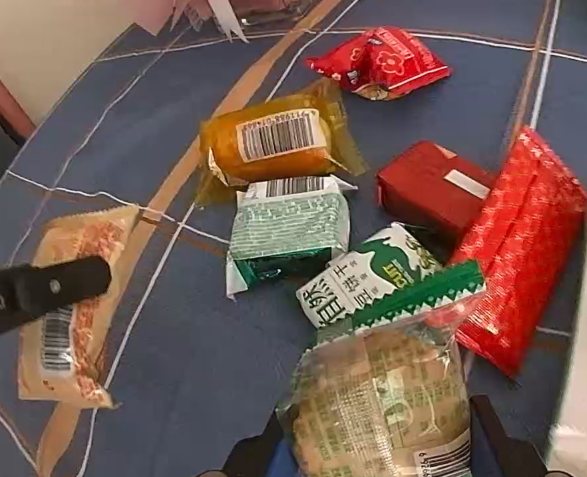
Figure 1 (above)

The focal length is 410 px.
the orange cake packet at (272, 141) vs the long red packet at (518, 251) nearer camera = long red packet
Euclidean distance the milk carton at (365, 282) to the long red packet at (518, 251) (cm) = 7.1
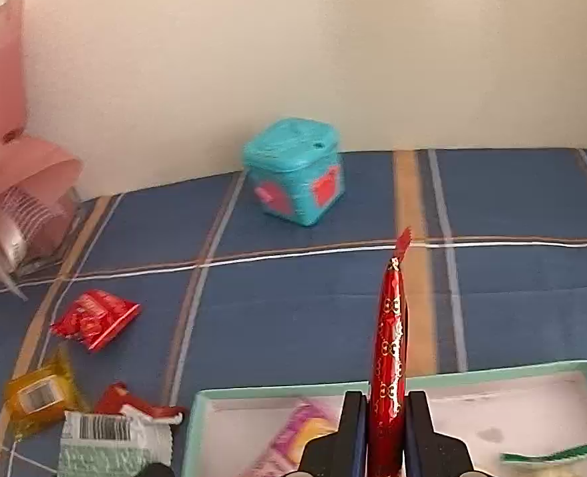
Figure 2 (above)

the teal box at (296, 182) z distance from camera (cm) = 38.8
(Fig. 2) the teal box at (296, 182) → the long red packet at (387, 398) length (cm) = 30.5
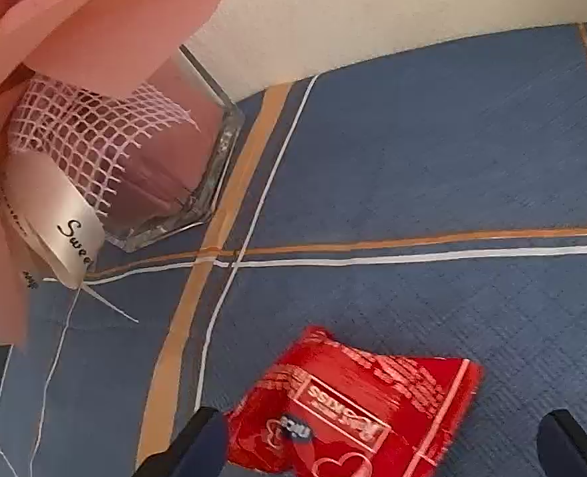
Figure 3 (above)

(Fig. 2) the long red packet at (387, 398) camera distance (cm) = 9.8
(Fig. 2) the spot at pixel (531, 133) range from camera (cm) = 43.8
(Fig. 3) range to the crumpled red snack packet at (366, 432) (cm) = 10.5
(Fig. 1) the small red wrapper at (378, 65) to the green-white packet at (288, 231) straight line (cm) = 12.3
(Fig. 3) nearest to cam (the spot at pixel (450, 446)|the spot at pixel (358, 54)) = spot at pixel (450, 446)
